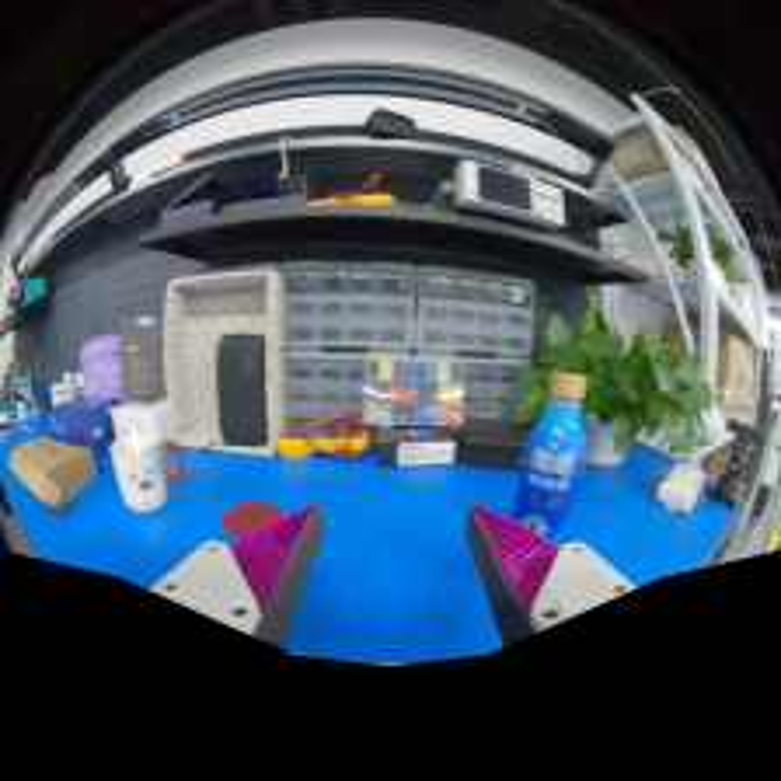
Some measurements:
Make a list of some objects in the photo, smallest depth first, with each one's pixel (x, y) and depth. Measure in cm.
- blue bottle: [552, 455], 22.0 cm
- red round coaster: [249, 517], 34.5 cm
- black speaker: [242, 392], 52.6 cm
- colorful parts organizer box: [196, 312], 55.3 cm
- colorful parts organizer box: [399, 392], 59.6 cm

